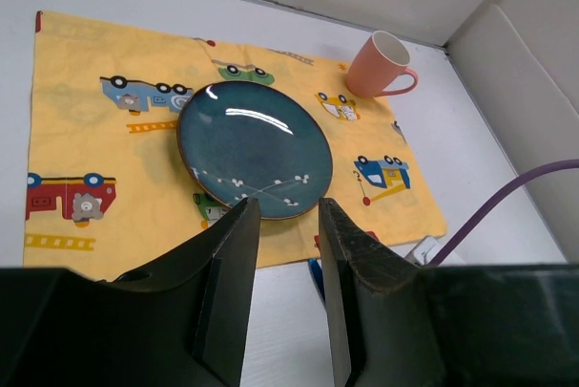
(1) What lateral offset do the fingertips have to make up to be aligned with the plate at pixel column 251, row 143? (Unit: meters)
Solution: Left by 0.060 m
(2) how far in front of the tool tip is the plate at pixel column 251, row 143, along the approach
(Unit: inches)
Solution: About 10.1 in
